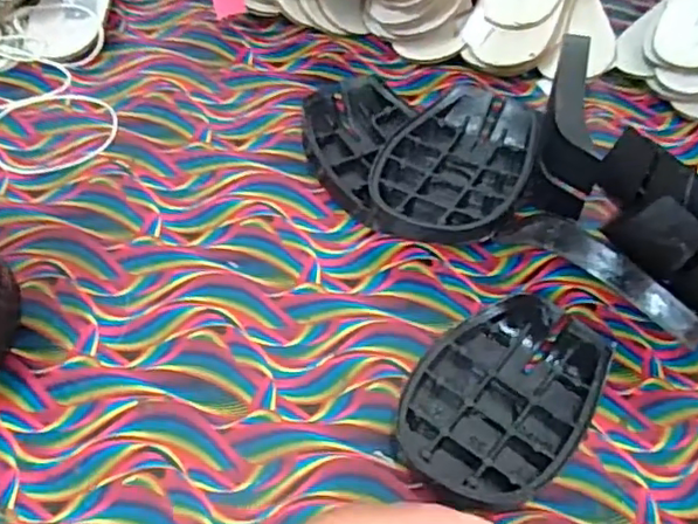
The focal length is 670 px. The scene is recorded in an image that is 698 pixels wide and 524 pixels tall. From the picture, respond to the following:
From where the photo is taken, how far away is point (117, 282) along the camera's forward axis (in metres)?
0.381

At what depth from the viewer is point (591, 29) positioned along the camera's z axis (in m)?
0.513

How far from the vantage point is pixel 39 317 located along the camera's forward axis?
1.202 ft

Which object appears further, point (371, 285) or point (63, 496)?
point (371, 285)

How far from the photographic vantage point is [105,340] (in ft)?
1.184

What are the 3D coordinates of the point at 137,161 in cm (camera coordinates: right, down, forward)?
(-13.8, -6.5, 43.6)

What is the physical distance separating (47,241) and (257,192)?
0.421 feet

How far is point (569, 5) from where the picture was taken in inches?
20.86

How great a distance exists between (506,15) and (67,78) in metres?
0.318

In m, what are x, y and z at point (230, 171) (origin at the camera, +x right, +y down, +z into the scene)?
(-0.077, -0.059, 0.438)

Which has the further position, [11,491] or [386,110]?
[386,110]

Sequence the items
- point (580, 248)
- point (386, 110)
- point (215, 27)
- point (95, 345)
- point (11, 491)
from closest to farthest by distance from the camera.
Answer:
point (11, 491)
point (95, 345)
point (580, 248)
point (386, 110)
point (215, 27)

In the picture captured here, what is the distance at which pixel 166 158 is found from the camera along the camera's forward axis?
1.435 feet

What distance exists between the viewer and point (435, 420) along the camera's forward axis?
0.341 meters

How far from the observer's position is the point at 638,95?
0.507 metres

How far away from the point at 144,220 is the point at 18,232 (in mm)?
72

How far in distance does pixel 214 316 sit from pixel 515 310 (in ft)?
0.550

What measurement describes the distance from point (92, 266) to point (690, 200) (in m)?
0.317

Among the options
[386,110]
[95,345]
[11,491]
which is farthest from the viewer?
[386,110]

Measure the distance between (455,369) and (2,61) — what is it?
379mm

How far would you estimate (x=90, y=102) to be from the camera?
0.461 m

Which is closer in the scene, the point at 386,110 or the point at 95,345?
the point at 95,345

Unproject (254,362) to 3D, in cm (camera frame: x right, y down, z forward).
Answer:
(-5.1, 5.4, 36.1)
